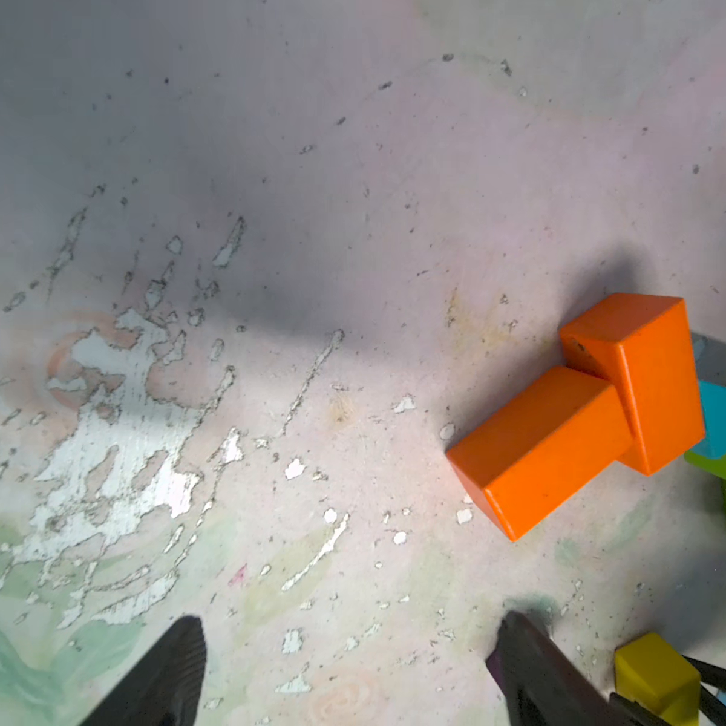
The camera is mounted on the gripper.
Counting only the direction the gripper points, the orange block at (558, 434) is ahead of the jaw tips by 57mm.
In the end effector's frame, the orange block at (558, 434)'s up/down displacement from the approach line is 7mm up.
The left/right displacement of the orange block at (558, 434) relative to the tool tip is 72mm right.
